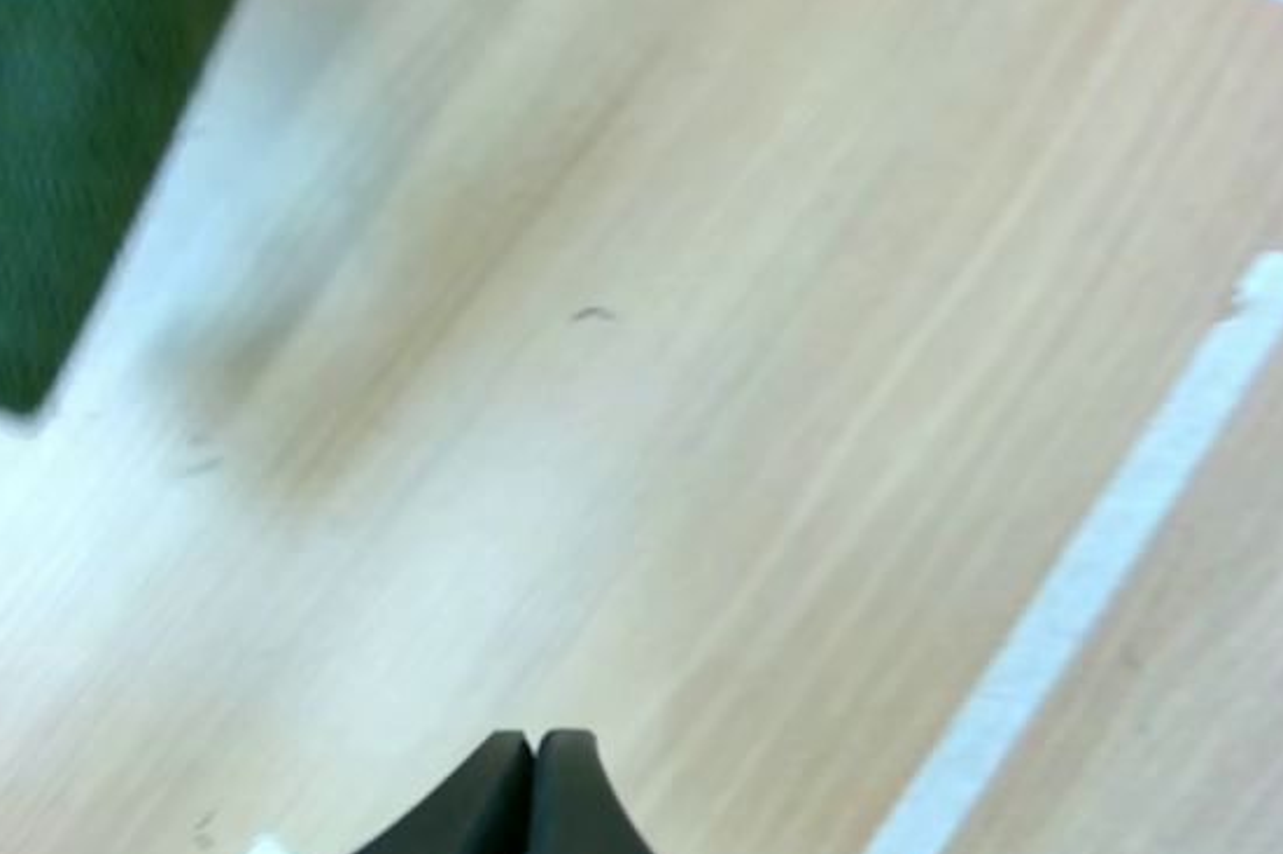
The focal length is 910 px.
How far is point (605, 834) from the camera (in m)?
0.087
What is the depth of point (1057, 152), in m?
0.211
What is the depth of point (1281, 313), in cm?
19.2
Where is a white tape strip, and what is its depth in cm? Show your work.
Location: (1104, 551)
Opposite edges: (1032, 601), (1086, 637)
Size in pixels = √((1086 - 1032)² + (637 - 601)²) = 65 px
Real size ≈ 1.3 cm
Depth = focal length × real size / size in pixels = 910 × 1.3 / 65 = 18.2 cm
